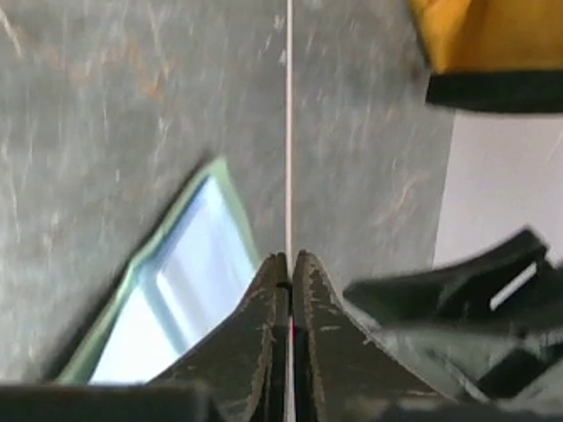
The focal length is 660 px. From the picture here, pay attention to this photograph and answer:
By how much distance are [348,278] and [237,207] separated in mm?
221

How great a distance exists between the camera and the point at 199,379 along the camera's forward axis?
8.1 cm

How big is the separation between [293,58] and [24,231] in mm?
236

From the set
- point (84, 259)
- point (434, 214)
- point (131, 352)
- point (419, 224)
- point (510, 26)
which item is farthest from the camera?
point (434, 214)

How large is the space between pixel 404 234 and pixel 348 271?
0.529 feet

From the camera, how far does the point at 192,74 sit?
0.34 meters

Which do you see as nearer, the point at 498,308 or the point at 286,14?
the point at 498,308

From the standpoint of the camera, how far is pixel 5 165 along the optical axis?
24.9 centimetres

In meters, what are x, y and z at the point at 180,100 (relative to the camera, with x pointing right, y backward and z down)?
(-0.052, -0.339, -0.057)

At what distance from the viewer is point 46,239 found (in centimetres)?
27.3

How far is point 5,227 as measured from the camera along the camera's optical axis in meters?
0.25

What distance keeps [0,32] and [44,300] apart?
109 millimetres

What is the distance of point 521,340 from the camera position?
331mm

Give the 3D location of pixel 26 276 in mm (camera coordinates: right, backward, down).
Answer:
(-102, -267, 26)

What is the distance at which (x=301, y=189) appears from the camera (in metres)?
0.48

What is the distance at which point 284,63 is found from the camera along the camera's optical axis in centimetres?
43.0

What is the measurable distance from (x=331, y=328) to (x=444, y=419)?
0.07 metres

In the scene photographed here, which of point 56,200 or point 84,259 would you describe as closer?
point 56,200

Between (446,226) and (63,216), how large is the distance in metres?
0.69

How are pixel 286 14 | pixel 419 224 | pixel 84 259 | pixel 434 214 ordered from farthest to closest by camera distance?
pixel 434 214 > pixel 419 224 > pixel 286 14 > pixel 84 259

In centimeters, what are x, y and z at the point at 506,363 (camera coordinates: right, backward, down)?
(11.7, -34.2, 7.9)

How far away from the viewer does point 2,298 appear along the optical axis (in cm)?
25.8

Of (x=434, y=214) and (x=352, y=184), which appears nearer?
(x=352, y=184)
